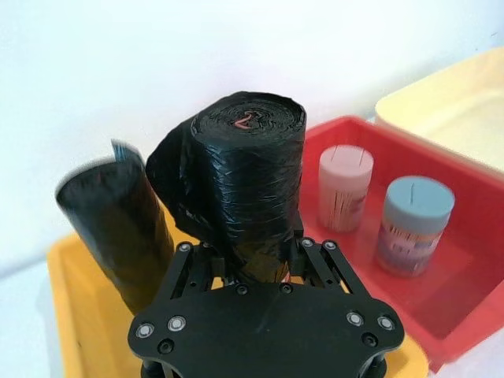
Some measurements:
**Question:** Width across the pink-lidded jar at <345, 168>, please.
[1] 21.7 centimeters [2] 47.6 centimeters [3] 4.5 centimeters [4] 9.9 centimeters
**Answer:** [3] 4.5 centimeters

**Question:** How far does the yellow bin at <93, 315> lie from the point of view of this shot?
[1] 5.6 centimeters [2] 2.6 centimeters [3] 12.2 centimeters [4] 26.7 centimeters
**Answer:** [4] 26.7 centimeters

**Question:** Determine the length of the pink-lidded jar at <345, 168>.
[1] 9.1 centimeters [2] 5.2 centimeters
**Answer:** [1] 9.1 centimeters

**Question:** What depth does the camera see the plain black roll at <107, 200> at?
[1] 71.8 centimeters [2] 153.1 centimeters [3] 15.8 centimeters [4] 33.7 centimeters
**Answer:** [3] 15.8 centimeters

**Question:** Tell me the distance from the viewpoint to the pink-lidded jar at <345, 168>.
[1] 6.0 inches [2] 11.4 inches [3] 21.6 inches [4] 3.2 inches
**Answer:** [2] 11.4 inches

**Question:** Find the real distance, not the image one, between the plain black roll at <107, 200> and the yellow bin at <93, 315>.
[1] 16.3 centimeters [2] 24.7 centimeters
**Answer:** [1] 16.3 centimeters

